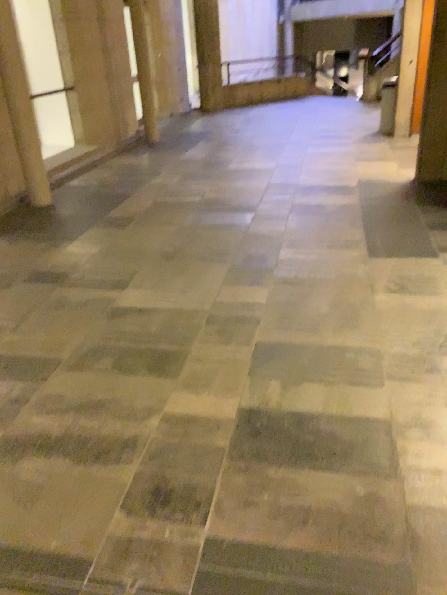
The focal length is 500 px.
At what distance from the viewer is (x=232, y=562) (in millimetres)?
1429

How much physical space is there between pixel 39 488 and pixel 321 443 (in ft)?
3.33

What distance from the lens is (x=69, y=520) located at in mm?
1591

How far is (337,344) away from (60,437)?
1336 mm

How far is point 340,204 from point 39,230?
2659mm

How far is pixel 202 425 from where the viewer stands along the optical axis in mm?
1971

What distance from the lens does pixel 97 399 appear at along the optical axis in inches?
84.6

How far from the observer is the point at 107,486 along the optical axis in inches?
67.4

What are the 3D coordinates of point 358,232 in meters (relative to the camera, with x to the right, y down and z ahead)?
(1.05, -0.45, 3.84)

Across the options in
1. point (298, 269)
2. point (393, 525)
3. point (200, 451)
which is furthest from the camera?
point (298, 269)

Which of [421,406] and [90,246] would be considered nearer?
[421,406]

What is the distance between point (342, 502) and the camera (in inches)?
63.0

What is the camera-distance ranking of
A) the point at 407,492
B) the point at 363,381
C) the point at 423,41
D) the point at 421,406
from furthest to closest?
1. the point at 423,41
2. the point at 363,381
3. the point at 421,406
4. the point at 407,492

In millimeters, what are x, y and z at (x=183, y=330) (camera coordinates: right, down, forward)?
(-205, 208, 2639)

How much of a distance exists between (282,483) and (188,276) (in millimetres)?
1782

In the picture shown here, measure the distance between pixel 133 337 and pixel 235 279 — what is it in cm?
85

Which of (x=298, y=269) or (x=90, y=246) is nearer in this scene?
(x=298, y=269)

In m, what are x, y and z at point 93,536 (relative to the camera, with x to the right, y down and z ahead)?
(-0.40, 0.76, 1.53)

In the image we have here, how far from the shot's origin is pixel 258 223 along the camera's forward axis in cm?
414

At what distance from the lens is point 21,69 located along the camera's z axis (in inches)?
181

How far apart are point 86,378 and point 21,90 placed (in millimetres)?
3475

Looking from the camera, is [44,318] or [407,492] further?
[44,318]

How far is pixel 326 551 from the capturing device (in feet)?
4.76
